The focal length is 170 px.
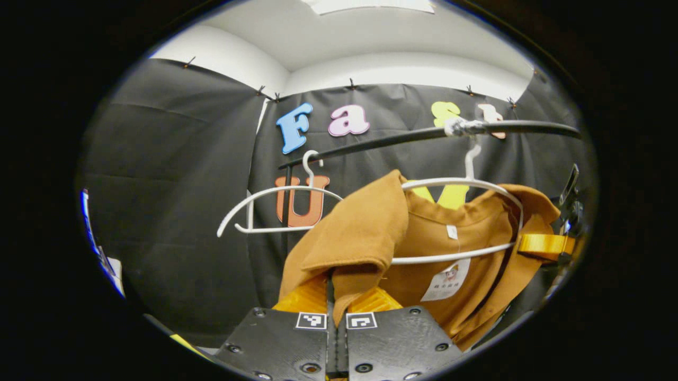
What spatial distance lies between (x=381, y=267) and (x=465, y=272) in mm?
158

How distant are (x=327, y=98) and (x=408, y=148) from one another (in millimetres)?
569

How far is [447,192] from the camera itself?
596 mm

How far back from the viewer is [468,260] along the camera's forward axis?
0.485 feet

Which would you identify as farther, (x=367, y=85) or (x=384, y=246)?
(x=367, y=85)

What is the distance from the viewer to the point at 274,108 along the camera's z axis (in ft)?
3.019

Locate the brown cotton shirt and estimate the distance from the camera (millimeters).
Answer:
(424, 248), 158 millimeters

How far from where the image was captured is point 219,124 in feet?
2.137

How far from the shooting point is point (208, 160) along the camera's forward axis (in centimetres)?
62.7

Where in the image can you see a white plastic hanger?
(466, 182)

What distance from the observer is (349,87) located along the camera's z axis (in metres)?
0.822

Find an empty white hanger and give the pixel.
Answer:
[276,203]

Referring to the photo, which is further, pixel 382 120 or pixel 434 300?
pixel 382 120

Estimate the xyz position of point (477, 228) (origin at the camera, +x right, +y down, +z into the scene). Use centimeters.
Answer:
(17.6, 5.0, 15.8)

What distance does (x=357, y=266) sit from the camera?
10.5 cm

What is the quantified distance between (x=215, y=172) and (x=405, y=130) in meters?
0.944

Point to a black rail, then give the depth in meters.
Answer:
(397, 137), 0.215 meters

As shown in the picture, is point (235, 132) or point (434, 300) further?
point (235, 132)

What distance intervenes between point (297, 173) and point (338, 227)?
746mm

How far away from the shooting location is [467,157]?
15.0 centimetres

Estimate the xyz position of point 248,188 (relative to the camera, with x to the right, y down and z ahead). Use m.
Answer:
(-0.506, -0.032, 0.848)
